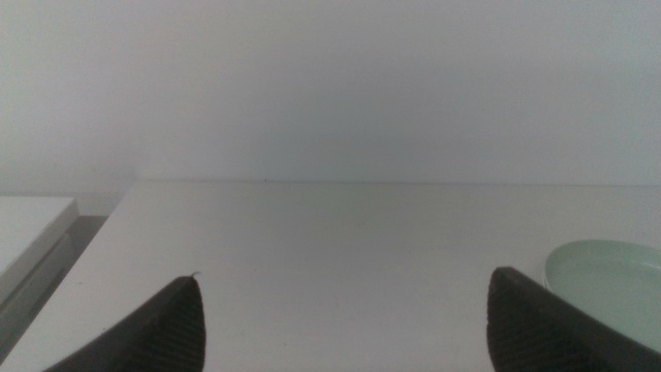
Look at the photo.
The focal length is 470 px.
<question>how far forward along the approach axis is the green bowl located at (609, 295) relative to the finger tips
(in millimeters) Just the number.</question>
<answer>260</answer>
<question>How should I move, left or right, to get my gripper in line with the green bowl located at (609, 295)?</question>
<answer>right</answer>
